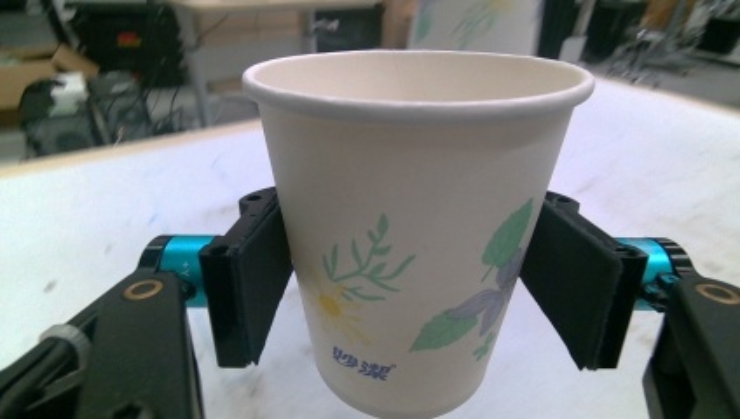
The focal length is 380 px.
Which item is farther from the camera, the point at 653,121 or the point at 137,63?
the point at 137,63

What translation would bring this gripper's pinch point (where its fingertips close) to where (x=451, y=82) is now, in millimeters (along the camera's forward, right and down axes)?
(3, 15, -46)

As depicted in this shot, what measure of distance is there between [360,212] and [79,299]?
0.203 meters

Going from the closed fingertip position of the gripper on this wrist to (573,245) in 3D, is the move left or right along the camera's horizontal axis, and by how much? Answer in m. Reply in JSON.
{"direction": "right", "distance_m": 0.032}

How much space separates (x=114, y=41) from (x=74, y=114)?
1.357 meters

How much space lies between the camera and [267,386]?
0.529 feet

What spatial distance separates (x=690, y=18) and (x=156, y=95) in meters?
5.145

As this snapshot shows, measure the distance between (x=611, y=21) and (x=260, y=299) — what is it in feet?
14.774

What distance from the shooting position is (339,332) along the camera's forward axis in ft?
0.280

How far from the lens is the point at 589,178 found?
0.328 metres

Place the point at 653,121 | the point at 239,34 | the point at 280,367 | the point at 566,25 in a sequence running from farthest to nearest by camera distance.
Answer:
the point at 239,34 → the point at 566,25 → the point at 653,121 → the point at 280,367

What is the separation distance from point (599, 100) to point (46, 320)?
0.617 metres

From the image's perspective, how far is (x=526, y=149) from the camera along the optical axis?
63 mm

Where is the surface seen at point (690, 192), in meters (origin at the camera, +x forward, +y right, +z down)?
(0.314, 0.268, -0.014)

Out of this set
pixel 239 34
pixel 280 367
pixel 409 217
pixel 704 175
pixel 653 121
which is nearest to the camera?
pixel 409 217

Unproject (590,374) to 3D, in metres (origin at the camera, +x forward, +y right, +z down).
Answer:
(0.172, 0.101, 0.076)

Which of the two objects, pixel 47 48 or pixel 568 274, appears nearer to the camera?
pixel 568 274

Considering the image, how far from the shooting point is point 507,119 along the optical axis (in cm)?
5.8

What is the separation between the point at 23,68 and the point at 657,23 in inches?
205.87

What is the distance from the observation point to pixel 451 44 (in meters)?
0.176

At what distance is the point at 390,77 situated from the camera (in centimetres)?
11.9

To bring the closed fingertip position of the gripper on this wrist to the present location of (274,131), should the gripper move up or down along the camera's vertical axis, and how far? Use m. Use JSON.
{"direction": "up", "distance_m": 0.022}

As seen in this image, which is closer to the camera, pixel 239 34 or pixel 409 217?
pixel 409 217

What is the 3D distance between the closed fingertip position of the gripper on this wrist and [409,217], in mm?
49

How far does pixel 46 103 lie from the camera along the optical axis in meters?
1.171

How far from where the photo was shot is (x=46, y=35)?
6.662 feet

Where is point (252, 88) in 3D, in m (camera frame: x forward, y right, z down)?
(0.068, -0.021, -0.022)
